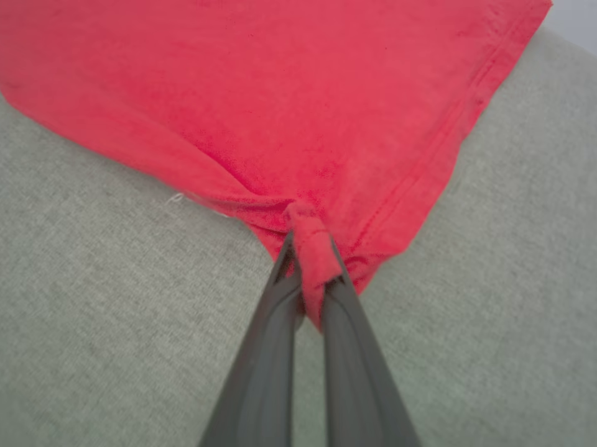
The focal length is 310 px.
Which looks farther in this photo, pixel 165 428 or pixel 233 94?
pixel 233 94

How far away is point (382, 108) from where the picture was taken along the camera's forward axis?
16.8 cm

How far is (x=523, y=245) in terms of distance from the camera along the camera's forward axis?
0.159 metres

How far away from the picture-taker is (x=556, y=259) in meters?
0.159

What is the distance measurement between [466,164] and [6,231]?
24.0 centimetres

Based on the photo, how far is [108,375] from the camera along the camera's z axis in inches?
5.04

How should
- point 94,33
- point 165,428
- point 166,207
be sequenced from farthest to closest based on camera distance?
1. point 94,33
2. point 166,207
3. point 165,428

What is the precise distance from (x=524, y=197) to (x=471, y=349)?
94 millimetres

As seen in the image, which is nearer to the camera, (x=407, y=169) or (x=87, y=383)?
(x=87, y=383)

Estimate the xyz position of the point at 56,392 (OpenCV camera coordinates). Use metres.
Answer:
(-0.102, 0.071, 0.126)

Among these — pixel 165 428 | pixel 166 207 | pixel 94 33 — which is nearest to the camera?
pixel 165 428

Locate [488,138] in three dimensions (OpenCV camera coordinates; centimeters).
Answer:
(11.6, -5.2, 18.2)

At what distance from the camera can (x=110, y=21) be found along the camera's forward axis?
0.574 feet

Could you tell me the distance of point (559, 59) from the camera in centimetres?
22.9

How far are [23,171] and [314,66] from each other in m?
0.164

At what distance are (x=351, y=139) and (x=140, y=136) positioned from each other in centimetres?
10.7

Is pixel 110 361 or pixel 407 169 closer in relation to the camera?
pixel 110 361

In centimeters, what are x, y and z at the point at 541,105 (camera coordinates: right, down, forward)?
(16.7, -8.1, 20.2)

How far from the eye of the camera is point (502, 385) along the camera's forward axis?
0.135m

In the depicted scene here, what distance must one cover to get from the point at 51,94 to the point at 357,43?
17.3 cm

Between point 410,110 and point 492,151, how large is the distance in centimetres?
5.9

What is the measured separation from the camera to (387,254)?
0.144m

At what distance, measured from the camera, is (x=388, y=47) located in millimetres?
183
